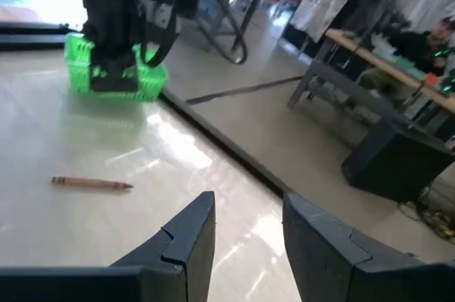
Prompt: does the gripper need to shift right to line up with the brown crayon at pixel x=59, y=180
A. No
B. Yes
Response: A.

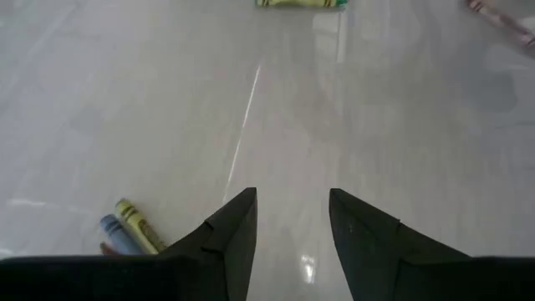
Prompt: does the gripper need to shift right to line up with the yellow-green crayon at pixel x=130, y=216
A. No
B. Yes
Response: A.

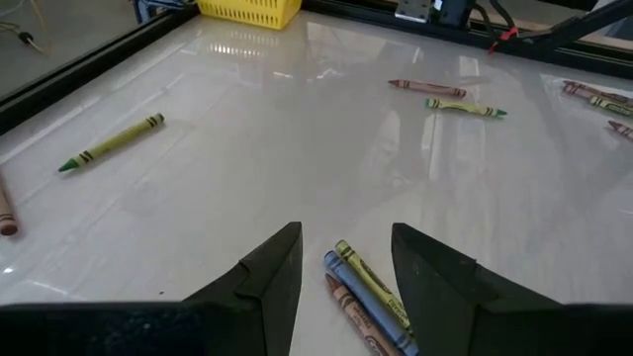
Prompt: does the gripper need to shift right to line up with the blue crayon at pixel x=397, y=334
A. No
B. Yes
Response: B.

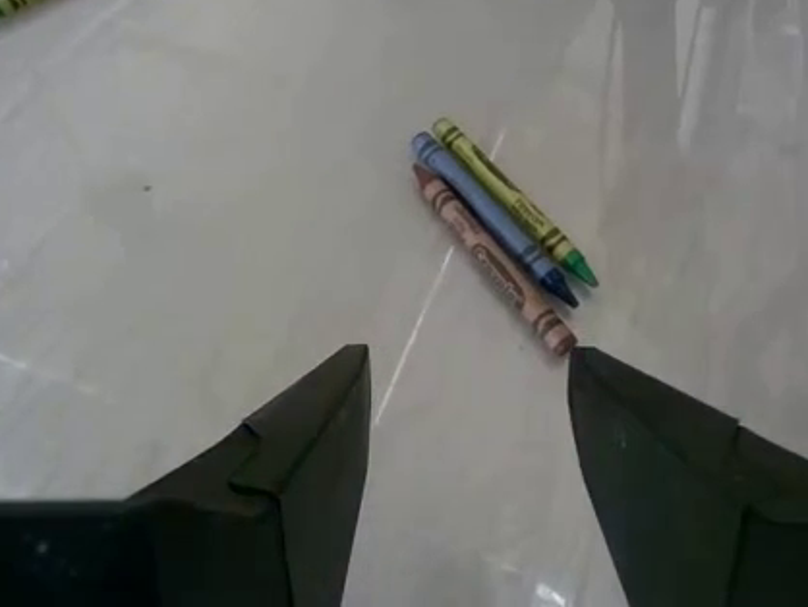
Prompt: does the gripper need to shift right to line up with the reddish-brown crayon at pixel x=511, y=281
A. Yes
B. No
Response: A.

